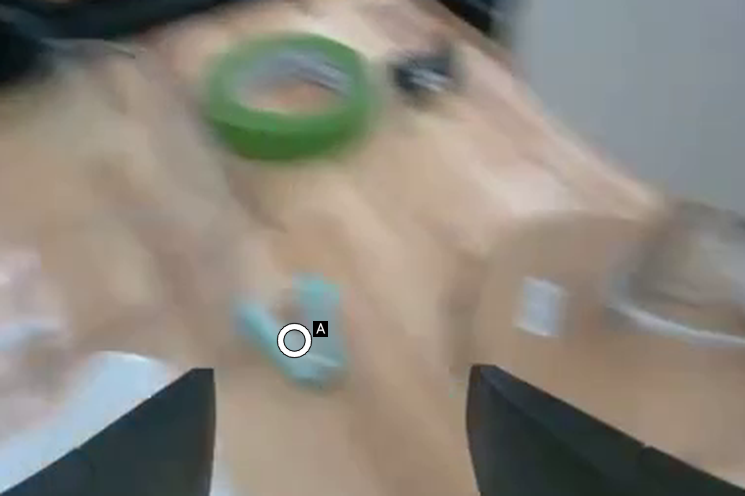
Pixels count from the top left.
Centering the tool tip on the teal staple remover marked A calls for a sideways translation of 0.006 metres left.
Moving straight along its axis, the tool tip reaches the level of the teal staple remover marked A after 0.198 metres.
